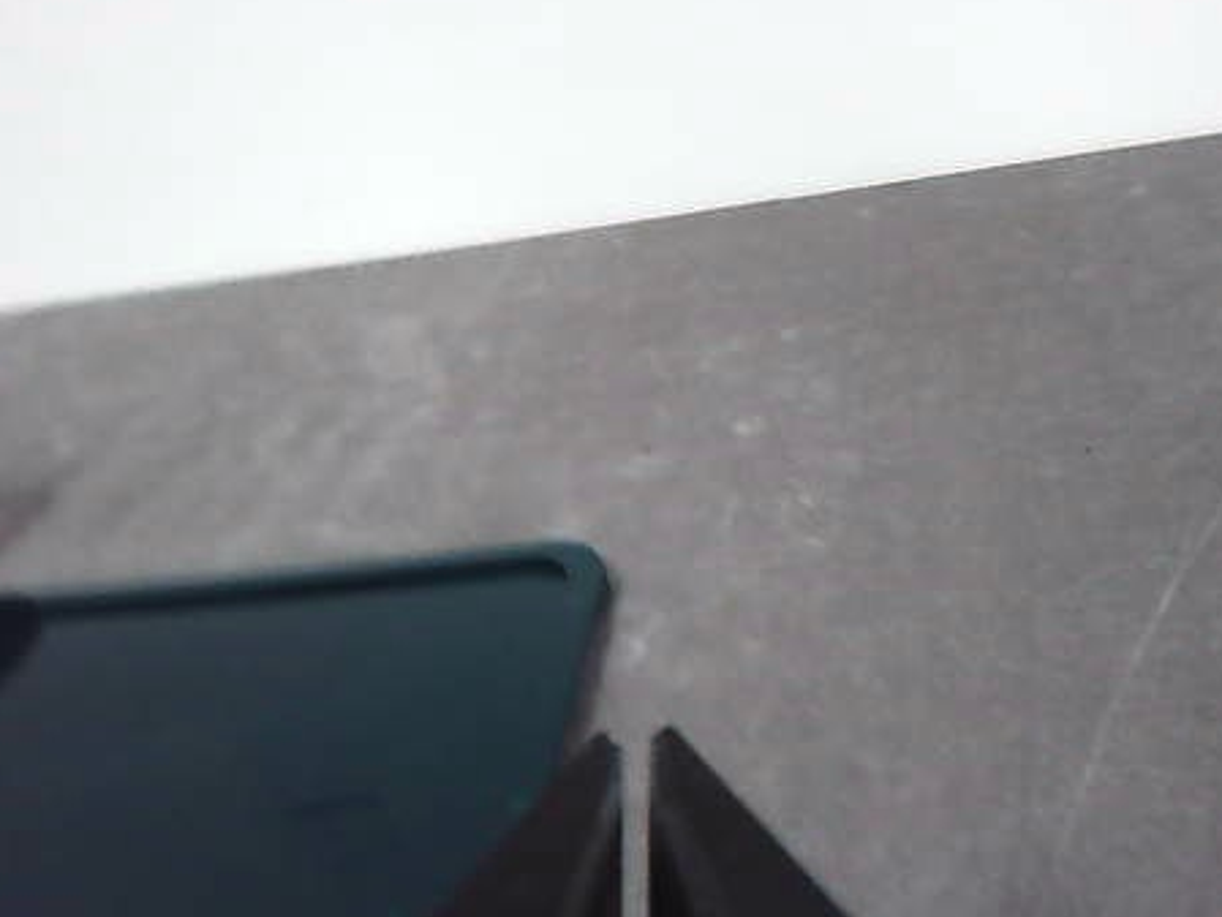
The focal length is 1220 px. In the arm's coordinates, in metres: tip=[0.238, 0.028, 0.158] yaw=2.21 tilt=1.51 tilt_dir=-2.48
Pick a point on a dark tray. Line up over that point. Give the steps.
Dark tray: pixel (175, 757)
Going straight down, the gripper lands: below the picture
Offset right in the picture ≈ -0.164 m
Offset up in the picture ≈ 0.190 m
Picture right, in the arm's axes = (cos(yaw), sin(yaw)) = (cos(2.21), sin(2.21)) = (-0.597, 0.803)
Picture up, in the arm's axes = (-sin(yaw), cos(yaw)) = (-0.803, -0.597)
Move = offset right × picture right + offset up × picture up = -0.164 × (-0.597, 0.803) + 0.190 × (-0.803, -0.597) = (-0.055, -0.245) m
New position = tip + move = (0.238, 0.028) + (-0.055, -0.245) = (0.183, -0.217) m
Length of the move = √((-0.055)² + (-0.245)²) = 0.251 m
Lined up before the move (within 0.02 m)? 0.251 ≥ 0.02, so no
